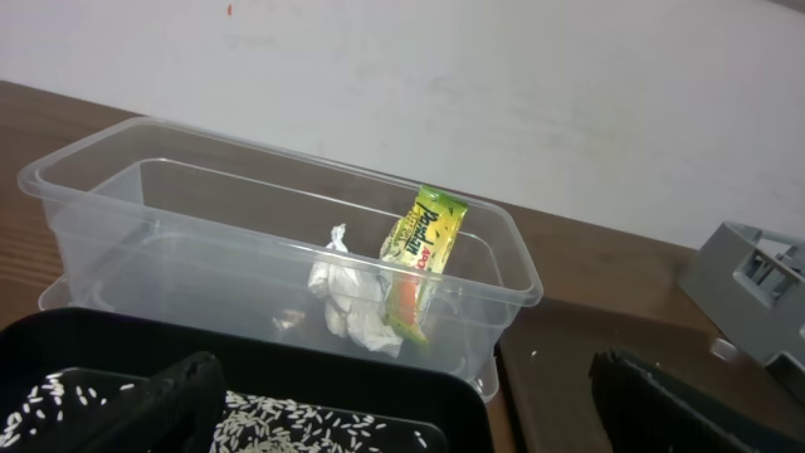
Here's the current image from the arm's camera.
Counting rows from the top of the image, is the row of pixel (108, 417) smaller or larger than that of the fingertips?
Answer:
Larger
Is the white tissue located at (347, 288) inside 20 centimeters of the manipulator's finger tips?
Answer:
Yes
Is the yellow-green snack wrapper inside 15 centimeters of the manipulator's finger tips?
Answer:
No
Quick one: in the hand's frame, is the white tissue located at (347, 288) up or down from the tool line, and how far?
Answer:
Down: 7.1 centimeters
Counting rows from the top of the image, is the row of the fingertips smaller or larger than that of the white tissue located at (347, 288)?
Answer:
Larger
